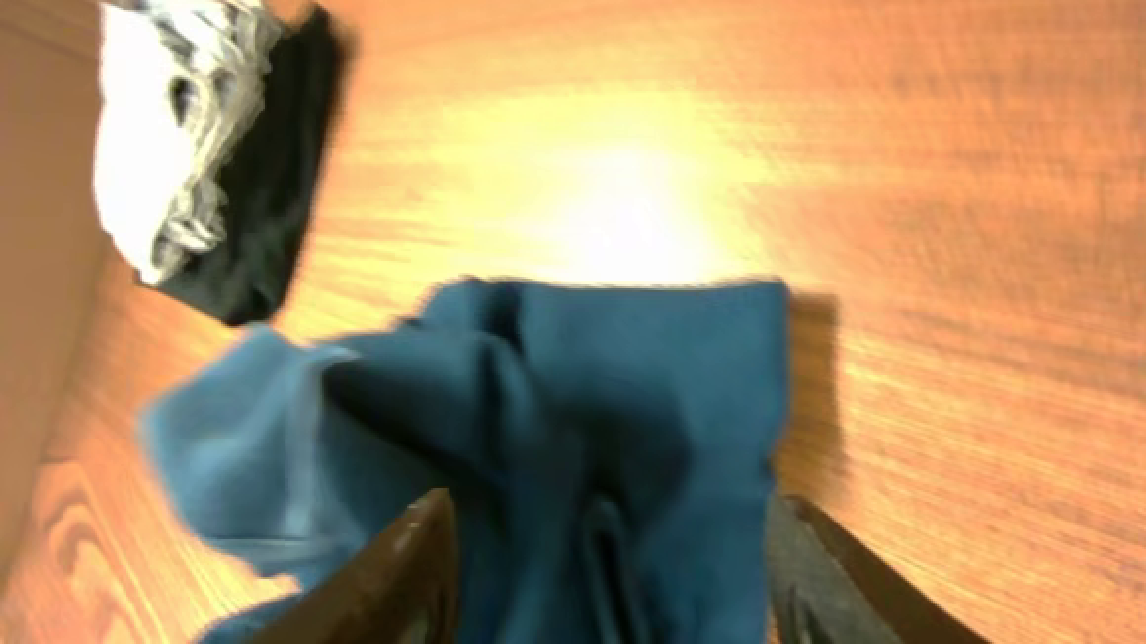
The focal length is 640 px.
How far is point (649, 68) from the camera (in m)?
0.32
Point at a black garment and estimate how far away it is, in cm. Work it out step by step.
Location: (230, 281)
Edges: (209, 313), (339, 51)
Span in pixels = √((339 − 209)² + (313 − 51)²) = 292 px
Physical span ≈ 22.9 cm
Distance from the camera = focal length × physical span / span in pixels = 640 × 22.9 / 292 = 50.2 cm
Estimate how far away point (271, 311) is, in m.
0.49
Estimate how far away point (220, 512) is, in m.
0.20
